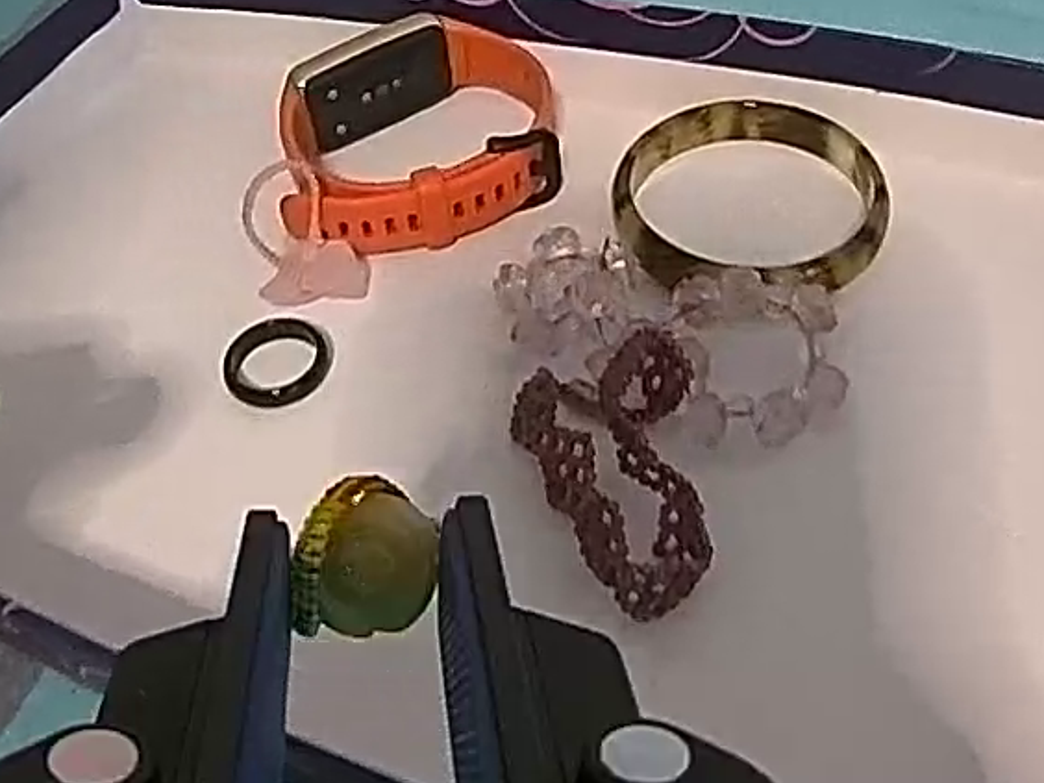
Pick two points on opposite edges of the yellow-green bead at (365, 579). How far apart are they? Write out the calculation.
Physical size ≈ 1.8 cm
Opposite edges: (365, 476), (365, 639)
Size in the image = 639 - 476 = 163 px
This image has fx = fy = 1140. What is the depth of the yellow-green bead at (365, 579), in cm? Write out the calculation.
Depth = focal length · physical size / size in the image = 1140 · 1.8 / 163 = 12.6 cm
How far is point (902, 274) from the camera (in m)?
0.217
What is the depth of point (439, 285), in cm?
24.4
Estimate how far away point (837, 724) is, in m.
0.155
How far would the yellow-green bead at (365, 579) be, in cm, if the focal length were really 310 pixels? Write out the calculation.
Depth = focal length · physical size / size in the image = 310 · 1.8 / 163 = 3.4 cm
